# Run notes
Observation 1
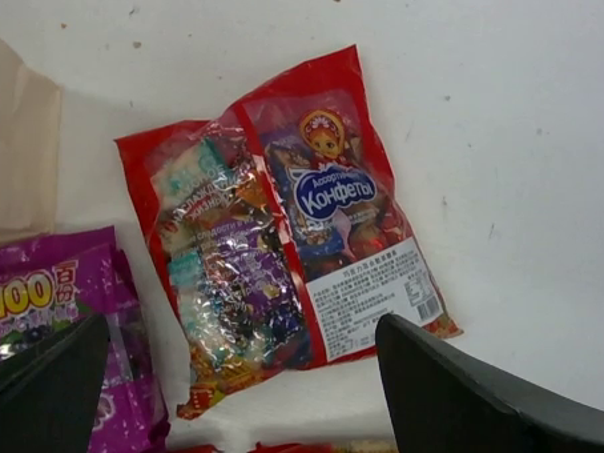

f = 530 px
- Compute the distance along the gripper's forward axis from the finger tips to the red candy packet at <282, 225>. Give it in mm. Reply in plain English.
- Around 156 millimetres to go.
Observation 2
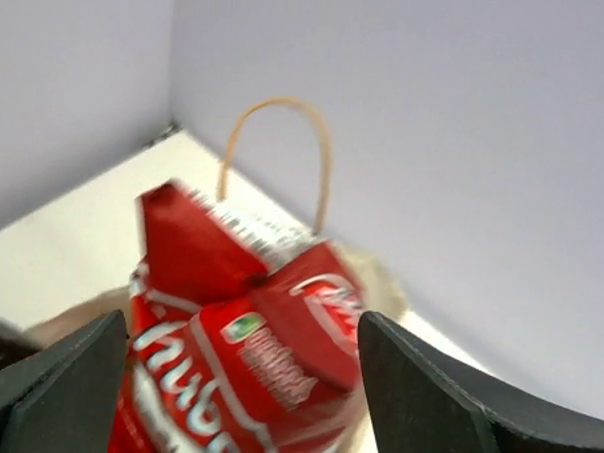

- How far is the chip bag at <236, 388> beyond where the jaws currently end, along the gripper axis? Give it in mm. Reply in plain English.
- It's 21 millimetres.
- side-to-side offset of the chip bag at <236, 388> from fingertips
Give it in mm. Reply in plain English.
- I'd say 3 millimetres left.
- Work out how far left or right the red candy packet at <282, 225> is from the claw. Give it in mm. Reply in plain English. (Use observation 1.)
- 25 millimetres right.
